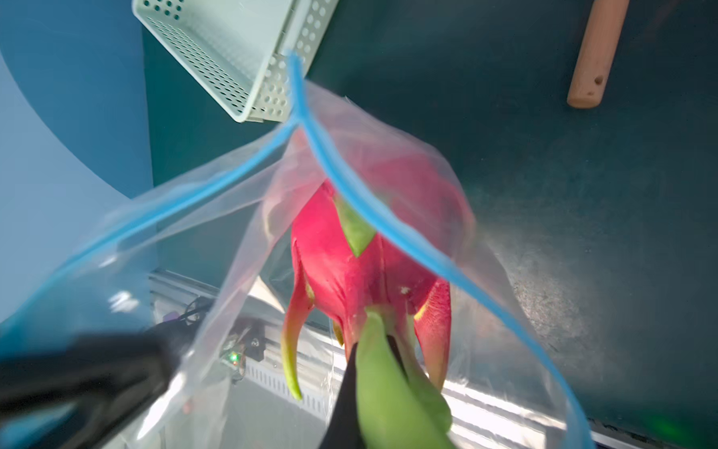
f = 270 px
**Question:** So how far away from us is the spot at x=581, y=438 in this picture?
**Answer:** ~267 millimetres

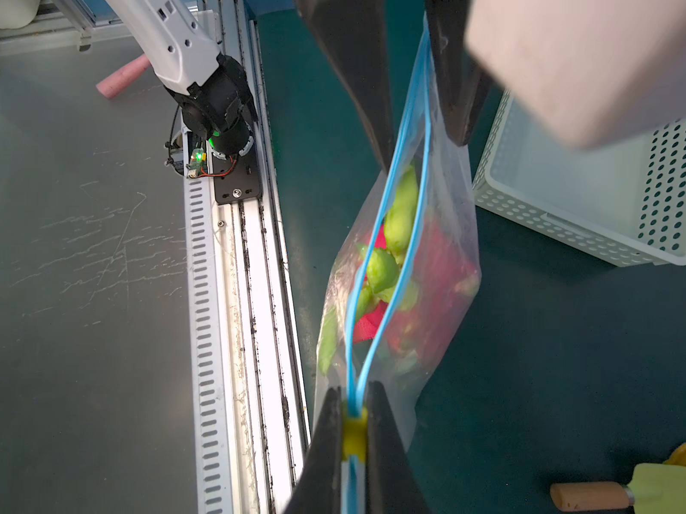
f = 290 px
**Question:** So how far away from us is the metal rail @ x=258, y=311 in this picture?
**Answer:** ~401 millimetres

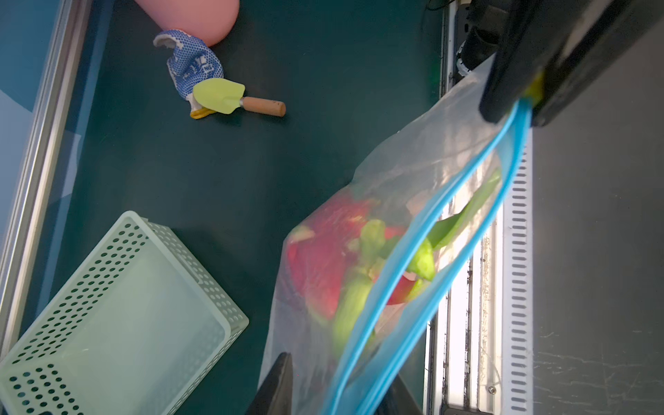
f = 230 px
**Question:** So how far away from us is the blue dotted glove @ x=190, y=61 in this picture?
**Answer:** ~430 millimetres

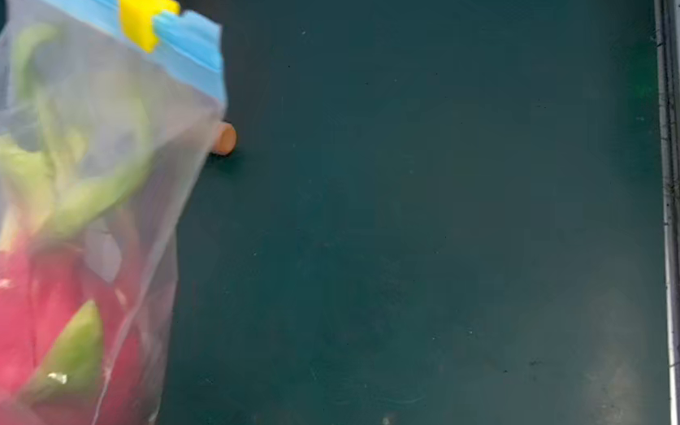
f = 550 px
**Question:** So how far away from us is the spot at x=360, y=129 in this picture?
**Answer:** ~386 millimetres

